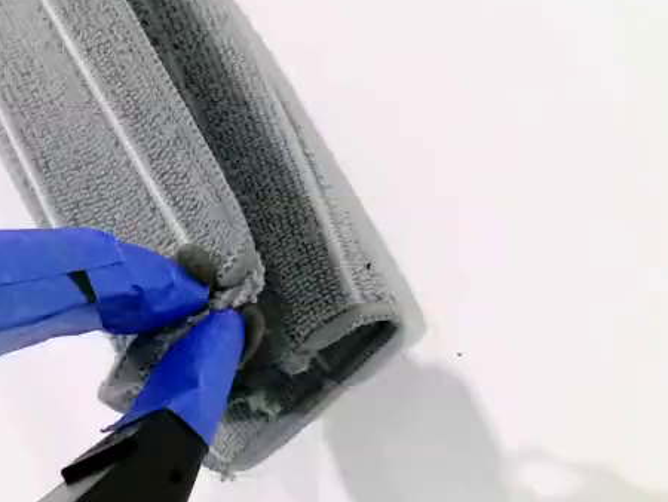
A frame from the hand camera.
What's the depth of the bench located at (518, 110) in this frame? I'd say 16.0 cm.
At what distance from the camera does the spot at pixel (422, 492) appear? It's 18.3 cm away.
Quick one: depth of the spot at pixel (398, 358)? Depth: 18.3 cm.
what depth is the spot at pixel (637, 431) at About 15.4 cm.
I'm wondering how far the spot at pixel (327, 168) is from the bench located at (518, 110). 5.0 cm or so.
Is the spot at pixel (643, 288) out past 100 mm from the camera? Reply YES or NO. YES.
